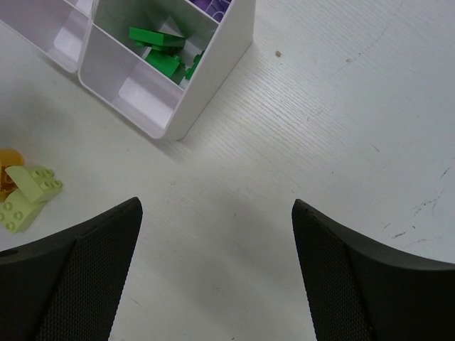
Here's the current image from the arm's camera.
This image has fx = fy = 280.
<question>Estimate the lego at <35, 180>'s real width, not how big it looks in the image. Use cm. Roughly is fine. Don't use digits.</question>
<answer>four centimetres</answer>
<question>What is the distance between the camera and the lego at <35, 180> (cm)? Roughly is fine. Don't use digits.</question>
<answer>thirty centimetres</answer>
